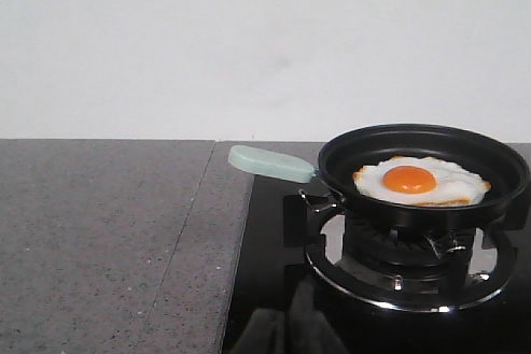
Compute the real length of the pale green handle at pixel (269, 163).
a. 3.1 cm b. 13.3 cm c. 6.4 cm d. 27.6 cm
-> c. 6.4 cm
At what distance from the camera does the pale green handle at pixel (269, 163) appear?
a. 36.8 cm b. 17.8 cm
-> a. 36.8 cm
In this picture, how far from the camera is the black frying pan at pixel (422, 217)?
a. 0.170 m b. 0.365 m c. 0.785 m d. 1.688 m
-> b. 0.365 m
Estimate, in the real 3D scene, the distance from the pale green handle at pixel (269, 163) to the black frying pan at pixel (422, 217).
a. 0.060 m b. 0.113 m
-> b. 0.113 m
